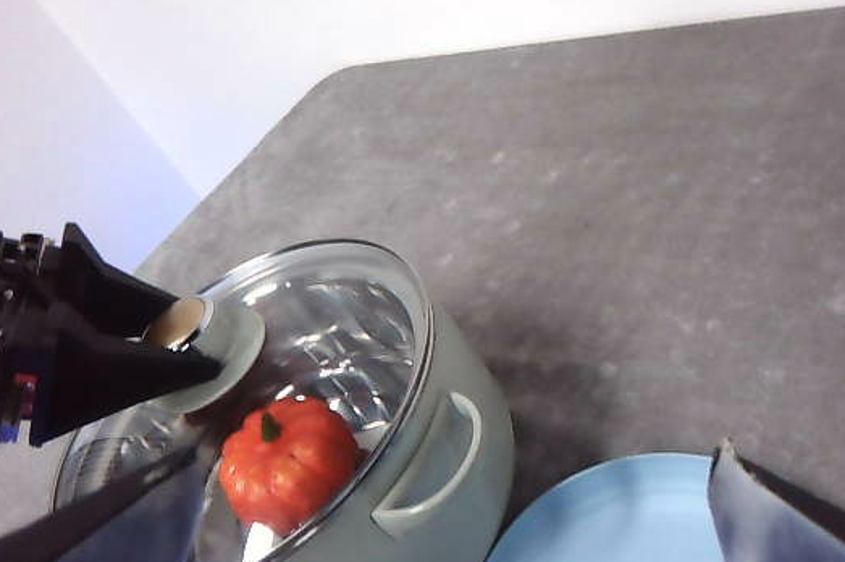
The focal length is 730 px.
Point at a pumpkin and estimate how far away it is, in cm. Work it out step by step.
Position in the image: (286, 459)
Endpoints: (235, 512), (334, 412)
Size in the image = √((334 - 235)² + (512 - 412)²) = 141 px
Physical size ≈ 7.7 cm
Distance from the camera = focal length × physical size / size in the image = 730 × 7.7 / 141 = 39.9 cm
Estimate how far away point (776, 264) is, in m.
0.483
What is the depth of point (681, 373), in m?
0.458
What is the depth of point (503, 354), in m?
0.536
